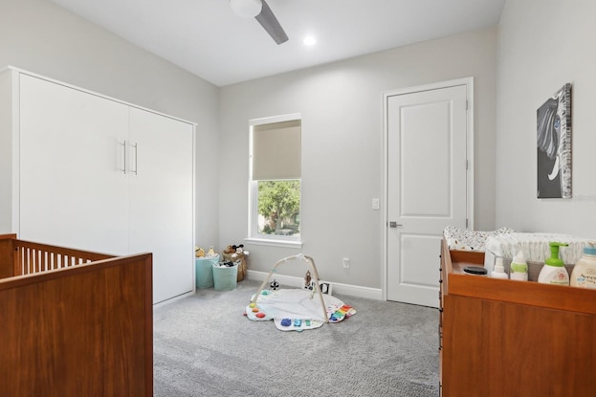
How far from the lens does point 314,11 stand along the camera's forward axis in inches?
93.4

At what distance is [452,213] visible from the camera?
2.70 m

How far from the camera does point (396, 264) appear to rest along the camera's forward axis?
2925 mm

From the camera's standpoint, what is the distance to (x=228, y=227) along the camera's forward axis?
389 centimetres

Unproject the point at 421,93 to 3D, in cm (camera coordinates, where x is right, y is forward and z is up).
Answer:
(122, 282, 104)

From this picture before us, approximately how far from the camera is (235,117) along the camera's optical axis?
3.84 metres

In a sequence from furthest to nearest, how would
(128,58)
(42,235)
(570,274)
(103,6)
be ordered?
(128,58) → (103,6) → (42,235) → (570,274)

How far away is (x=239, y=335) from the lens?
7.31ft

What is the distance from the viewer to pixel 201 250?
11.5 ft

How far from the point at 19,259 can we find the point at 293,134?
2.66m

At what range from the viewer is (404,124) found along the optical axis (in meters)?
2.89

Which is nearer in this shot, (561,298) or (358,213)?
(561,298)

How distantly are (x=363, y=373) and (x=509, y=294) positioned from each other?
1327mm

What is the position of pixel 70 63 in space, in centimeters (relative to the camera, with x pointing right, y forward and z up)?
(-194, 242, 115)

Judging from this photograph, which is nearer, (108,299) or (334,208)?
(108,299)

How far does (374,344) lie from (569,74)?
75.2 inches

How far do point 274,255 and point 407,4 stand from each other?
2879mm

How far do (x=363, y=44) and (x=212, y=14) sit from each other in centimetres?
145

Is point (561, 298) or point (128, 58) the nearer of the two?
point (561, 298)

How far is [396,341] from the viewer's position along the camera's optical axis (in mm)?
2130

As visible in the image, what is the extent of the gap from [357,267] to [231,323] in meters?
1.42

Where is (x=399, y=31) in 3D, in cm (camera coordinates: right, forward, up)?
(94, 265, 156)

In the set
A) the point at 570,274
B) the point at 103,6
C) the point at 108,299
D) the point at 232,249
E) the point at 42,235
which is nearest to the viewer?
the point at 570,274
